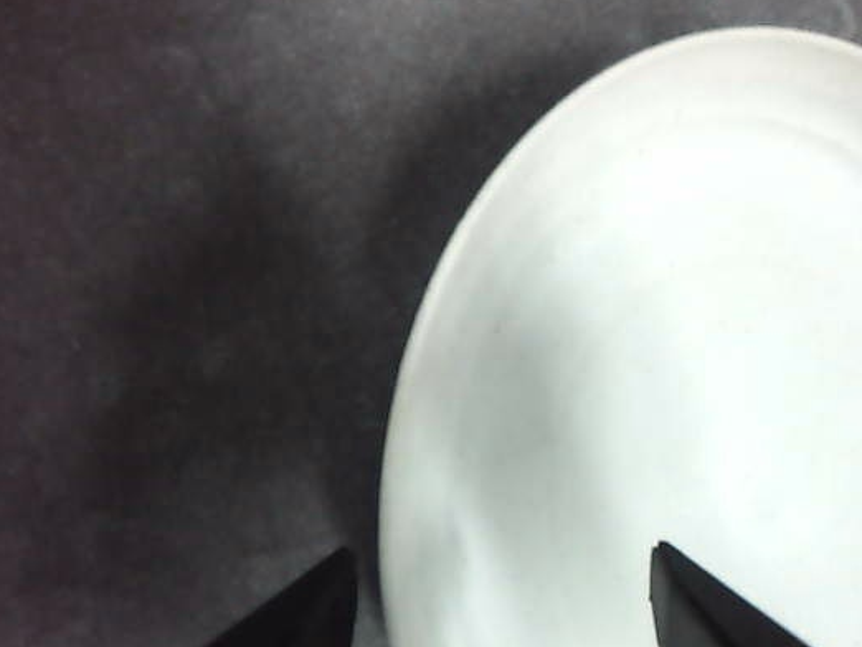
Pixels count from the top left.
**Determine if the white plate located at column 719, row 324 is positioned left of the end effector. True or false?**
false

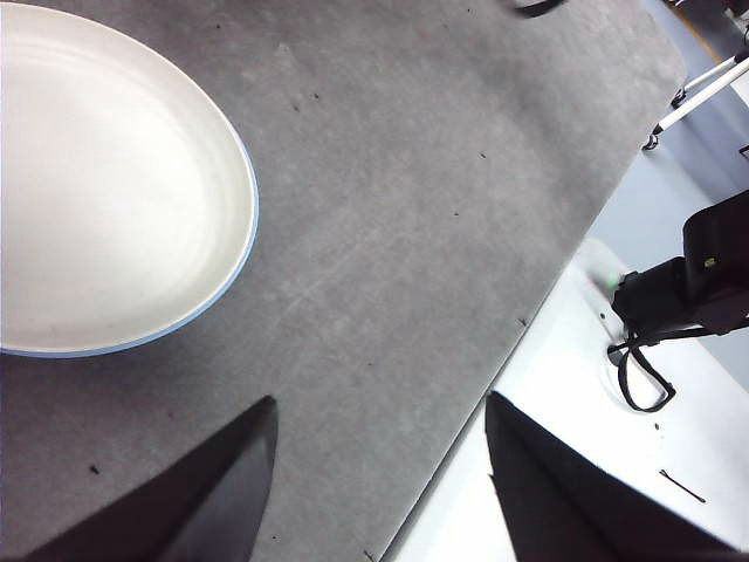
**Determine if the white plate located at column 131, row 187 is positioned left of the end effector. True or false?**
true

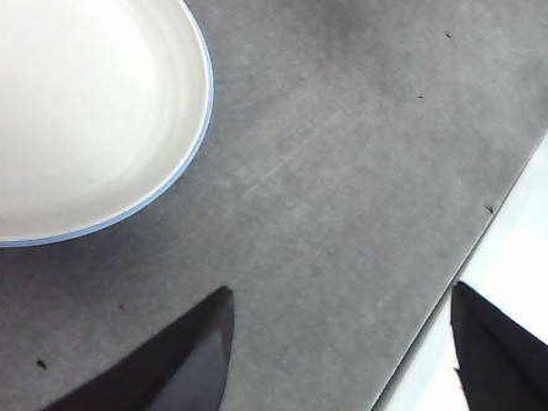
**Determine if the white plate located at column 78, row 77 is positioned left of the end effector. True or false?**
true

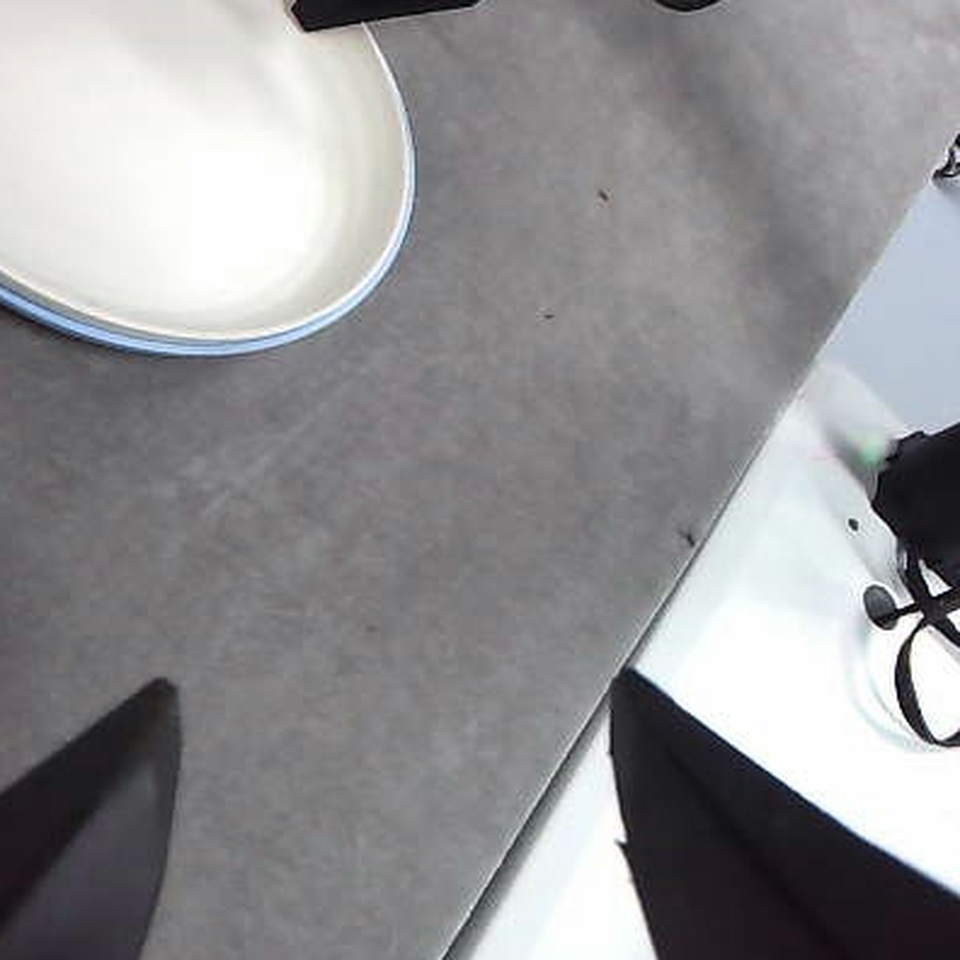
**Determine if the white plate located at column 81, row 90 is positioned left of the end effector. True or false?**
true

